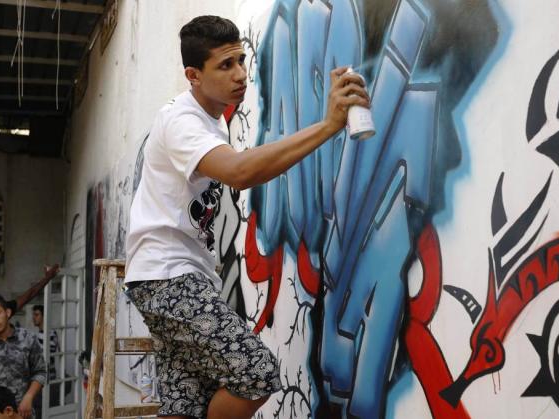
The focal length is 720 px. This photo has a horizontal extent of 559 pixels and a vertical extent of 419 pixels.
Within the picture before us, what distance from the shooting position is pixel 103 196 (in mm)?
9277

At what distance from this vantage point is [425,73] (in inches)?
94.2

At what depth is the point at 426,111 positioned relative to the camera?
7.81 feet

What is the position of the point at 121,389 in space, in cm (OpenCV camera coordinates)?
(-159, 181, 721)

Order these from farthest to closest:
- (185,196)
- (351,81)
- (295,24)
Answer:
(295,24) → (185,196) → (351,81)

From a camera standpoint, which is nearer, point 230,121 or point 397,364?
point 397,364

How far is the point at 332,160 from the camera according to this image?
3108 millimetres

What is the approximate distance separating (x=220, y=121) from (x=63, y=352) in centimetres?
938

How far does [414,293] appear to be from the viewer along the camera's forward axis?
7.82 ft

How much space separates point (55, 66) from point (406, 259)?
37.4ft

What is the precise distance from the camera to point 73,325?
11417 mm

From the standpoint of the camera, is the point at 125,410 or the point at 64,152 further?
the point at 64,152

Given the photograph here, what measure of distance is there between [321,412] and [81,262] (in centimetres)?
957

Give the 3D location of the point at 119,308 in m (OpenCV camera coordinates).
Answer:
(-1.63, 1.01, 7.33)

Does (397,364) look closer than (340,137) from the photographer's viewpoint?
Yes

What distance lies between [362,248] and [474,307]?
744 mm

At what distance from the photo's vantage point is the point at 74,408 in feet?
36.4

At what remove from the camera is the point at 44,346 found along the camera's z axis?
33.9ft

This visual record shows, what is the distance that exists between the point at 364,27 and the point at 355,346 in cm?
127

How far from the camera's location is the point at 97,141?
32.9 ft

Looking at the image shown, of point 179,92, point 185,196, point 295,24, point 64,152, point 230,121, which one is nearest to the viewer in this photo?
point 185,196

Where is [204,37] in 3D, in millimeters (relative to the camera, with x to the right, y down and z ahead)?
(-274, -628, 2618)

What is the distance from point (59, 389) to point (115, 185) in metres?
4.93
